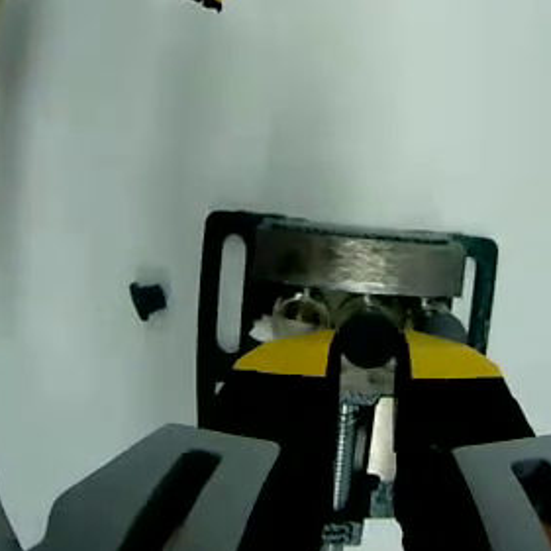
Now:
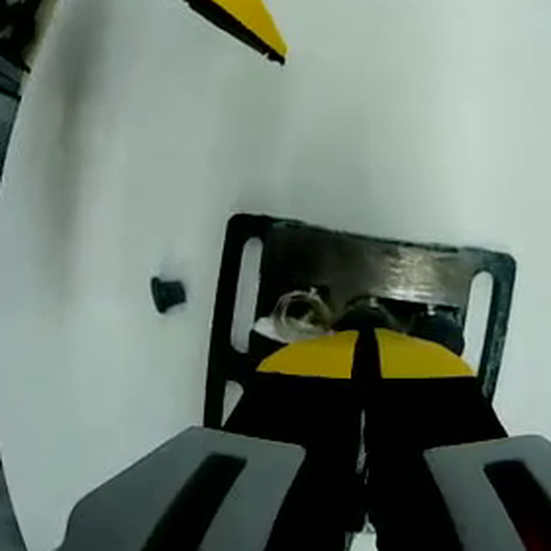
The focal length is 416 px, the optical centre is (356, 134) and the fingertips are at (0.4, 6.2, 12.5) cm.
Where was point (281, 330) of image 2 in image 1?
[277, 332]
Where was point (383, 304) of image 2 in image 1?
[378, 301]
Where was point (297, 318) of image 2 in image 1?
[291, 319]
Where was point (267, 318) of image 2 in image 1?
[262, 320]
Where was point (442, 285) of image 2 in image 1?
[435, 277]
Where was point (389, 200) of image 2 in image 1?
[366, 190]
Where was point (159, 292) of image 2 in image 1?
[139, 298]
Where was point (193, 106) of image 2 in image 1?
[152, 95]
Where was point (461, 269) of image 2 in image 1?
[454, 261]
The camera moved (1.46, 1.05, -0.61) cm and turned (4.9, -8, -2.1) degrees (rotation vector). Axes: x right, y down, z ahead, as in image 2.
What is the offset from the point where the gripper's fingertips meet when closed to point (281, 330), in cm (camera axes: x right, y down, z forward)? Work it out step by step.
In image 1: (277, 332)
Lens distortion: large, but it mostly cancels out here
Without the rotation = (277, 332) rotated by (-4.9, 8, 2.1) degrees = (326, 371)
Parallax in x = 326 − 281 = 45 px
Pixels from centre = 326 − 356 = -30 px
Depth = (focal length × move right − pixels from centre × move ahead) ÷ parallax = (416 × 1.46 − (-30) × (-0.61)) ÷ 45 = (607.36 − 18.3) ÷ 45 = 589.06 ÷ 45 = 13.1 cm
Right of the camera ≈ -2.6 cm
Down from the camera ≈ 6.8 cm
From the fingertips = (right, down, depth) − fingertips = (-2.6, 6.8, 13.1) − (0.4, 6.2, 12.5) = (-3.0, 0.6, 0.6) cm
Between the fingers? maybe
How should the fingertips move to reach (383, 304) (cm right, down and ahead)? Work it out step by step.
In image 1: (378, 301)
Lens distortion: small
Without the rotation = (378, 301) rotated by (-4.9, 8, 2.1) degrees = (432, 349)
Parallax in x = 432 − 383 = 49 px
Pixels from centre = 432 − 356 = 76 px
Depth = (focal length × move right − pixels from centre × move ahead) ÷ parallax = (416 × 1.46 − 76 × (-0.61)) ÷ 49 = (607.36 − (-46.36)) ÷ 49 = 653.72 ÷ 49 = 13.3 cm
Right of the camera ≈ 0.9 cm
Down from the camera ≈ 5.8 cm
From the fingertips = (right, down, depth) − fingertips = (0.9, 5.8, 13.3) − (0.4, 6.2, 12.5) = (0.5, -0.4, 0.8) cm
Between the fingers? maybe
